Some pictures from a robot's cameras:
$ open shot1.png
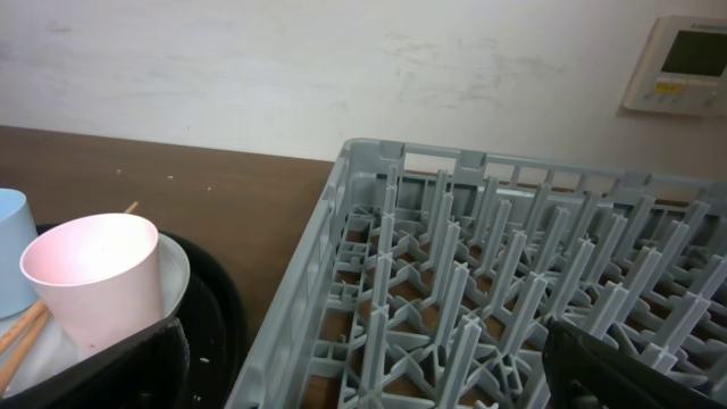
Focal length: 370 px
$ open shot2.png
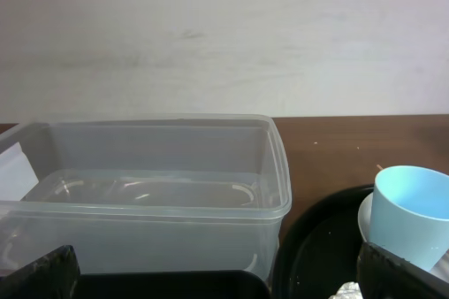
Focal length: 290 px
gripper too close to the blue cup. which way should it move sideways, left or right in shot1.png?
Right.

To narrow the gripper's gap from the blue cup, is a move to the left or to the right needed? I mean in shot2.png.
Right.

